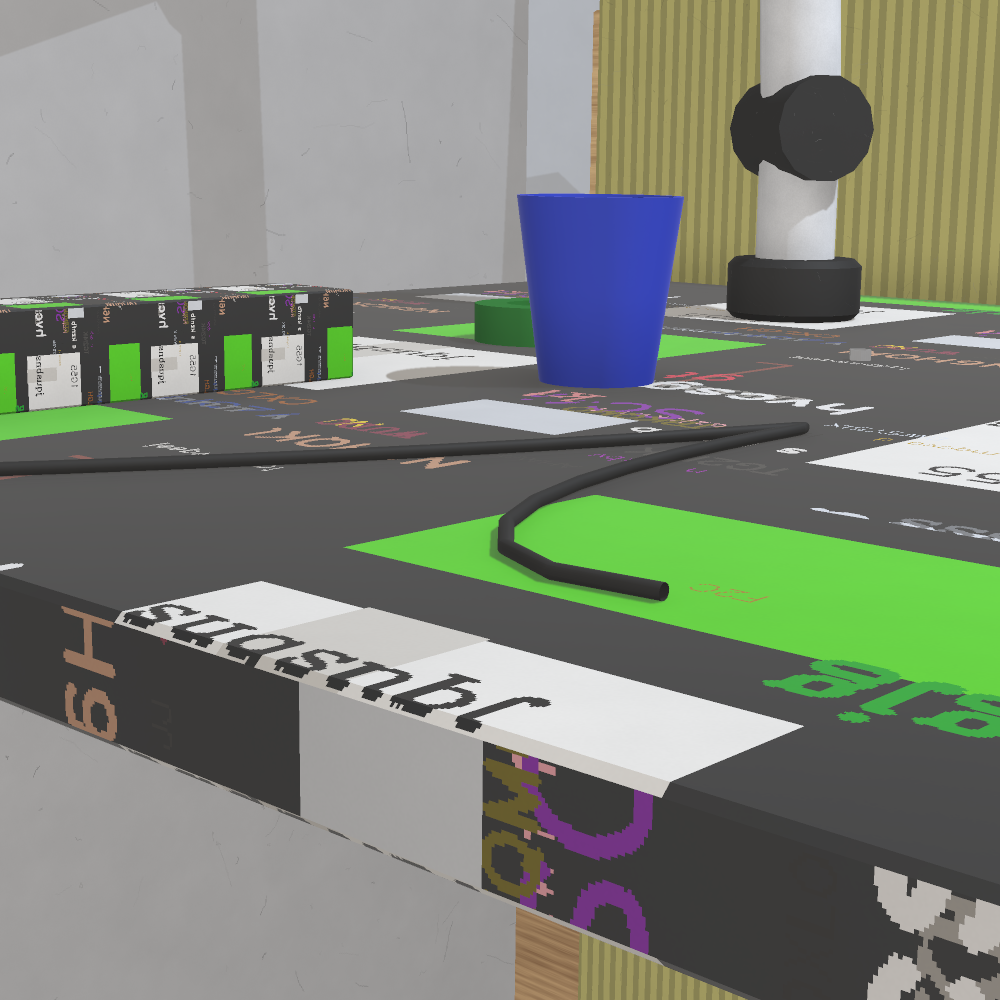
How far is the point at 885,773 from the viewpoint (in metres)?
0.267

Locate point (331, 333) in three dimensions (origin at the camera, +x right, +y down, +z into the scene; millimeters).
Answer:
(-70, -69, 718)

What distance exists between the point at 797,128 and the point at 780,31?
0.188 ft

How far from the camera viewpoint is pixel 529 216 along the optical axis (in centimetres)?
70.1

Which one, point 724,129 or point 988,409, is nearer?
point 988,409

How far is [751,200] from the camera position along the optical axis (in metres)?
1.262

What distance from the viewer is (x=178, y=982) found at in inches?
49.71

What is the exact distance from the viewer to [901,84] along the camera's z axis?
3.834ft

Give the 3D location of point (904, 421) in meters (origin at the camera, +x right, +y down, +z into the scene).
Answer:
(0.146, -0.028, 0.626)

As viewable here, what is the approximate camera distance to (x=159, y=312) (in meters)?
0.657

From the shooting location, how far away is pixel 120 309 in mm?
645

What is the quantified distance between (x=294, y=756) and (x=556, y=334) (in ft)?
1.333

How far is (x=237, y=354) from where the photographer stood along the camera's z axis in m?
0.686

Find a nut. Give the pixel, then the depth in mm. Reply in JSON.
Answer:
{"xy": [860, 354], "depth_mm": 808}

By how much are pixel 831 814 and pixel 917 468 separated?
297 mm

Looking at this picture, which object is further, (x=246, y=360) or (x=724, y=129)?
(x=724, y=129)

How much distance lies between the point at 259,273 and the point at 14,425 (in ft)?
2.119

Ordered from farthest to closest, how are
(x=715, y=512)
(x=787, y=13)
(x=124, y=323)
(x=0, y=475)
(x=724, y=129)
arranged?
(x=724, y=129)
(x=787, y=13)
(x=124, y=323)
(x=0, y=475)
(x=715, y=512)
